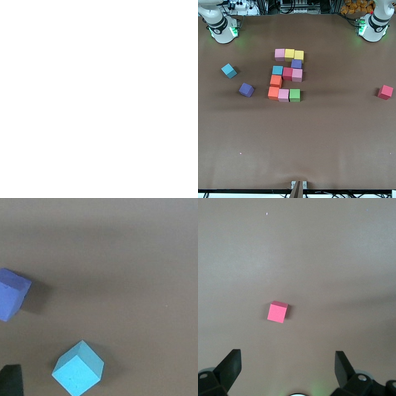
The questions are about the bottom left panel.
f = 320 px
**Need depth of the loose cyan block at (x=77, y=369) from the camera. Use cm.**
Around 54.2 centimeters.

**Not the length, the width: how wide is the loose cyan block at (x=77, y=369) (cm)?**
Around 7.8 centimeters.

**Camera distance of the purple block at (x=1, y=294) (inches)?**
Around 20.4 inches.

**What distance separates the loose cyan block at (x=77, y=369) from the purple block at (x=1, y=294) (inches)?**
Around 7.0 inches.

